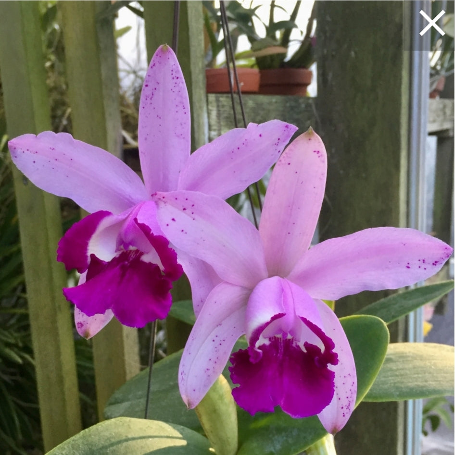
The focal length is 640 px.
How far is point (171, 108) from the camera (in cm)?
23.9
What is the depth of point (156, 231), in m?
0.224
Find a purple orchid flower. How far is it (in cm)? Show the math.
Pixel: (284, 290)
Endpoints: (260, 410), (315, 134)
Apparent size = sqrt((315 - 260)**2 + (410 - 134)**2) = 281 px
Physical size ~ 10.3 cm
Depth = focal length * physical size / apparent size = 640 * 10.3 / 281 = 23.5 cm
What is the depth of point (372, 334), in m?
0.269
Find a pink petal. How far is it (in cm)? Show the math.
Pixel: (370, 262)
Endpoints: (289, 276), (450, 249)
Apparent size = sqrt((450 - 289)**2 + (276 - 249)**2) = 163 px
Physical size ~ 6.0 cm
Depth = focal length * physical size / apparent size = 640 * 6.0 / 163 = 23.6 cm
